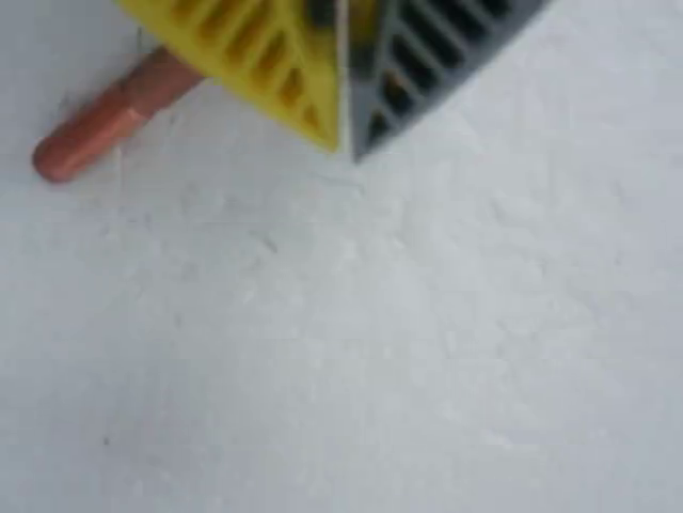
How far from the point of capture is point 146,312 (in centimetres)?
17.2

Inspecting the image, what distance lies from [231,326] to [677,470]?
17.2cm

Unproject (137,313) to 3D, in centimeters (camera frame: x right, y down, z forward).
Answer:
(-6.8, 2.2, 17.2)

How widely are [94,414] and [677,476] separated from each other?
212 mm

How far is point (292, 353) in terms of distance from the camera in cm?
17.4

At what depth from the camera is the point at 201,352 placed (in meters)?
0.173

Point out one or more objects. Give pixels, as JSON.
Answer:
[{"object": "bolt", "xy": [108, 122]}]

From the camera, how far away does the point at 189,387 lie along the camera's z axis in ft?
0.566

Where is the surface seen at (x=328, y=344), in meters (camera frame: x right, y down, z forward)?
(-0.001, 0.034, 0.175)

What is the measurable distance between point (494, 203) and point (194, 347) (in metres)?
0.120

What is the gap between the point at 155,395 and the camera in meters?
0.172

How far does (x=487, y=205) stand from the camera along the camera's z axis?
7.02 inches

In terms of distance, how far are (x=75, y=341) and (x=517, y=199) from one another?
16.6cm

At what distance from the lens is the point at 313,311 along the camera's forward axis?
0.175 meters

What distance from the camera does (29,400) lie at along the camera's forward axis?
171 millimetres
